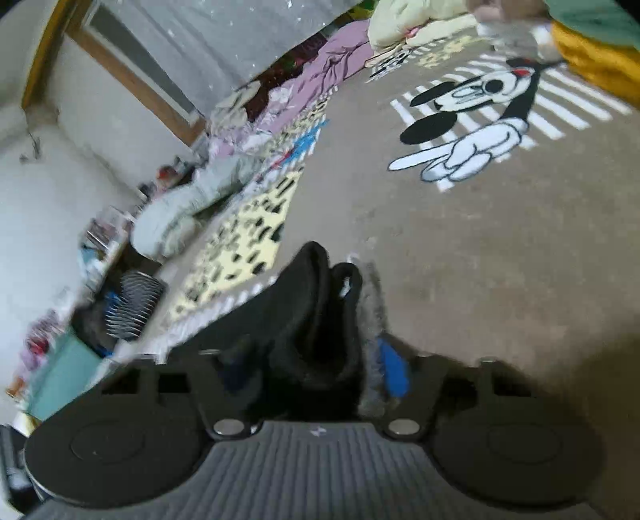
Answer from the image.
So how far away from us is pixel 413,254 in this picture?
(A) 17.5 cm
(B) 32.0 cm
A
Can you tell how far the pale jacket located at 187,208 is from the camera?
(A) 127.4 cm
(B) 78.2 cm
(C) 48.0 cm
B
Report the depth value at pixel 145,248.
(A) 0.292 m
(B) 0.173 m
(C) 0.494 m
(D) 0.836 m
D
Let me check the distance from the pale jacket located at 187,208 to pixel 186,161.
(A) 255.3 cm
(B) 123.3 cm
B
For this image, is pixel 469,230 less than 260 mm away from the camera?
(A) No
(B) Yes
B
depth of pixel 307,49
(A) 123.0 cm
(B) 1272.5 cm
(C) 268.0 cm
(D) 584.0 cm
A
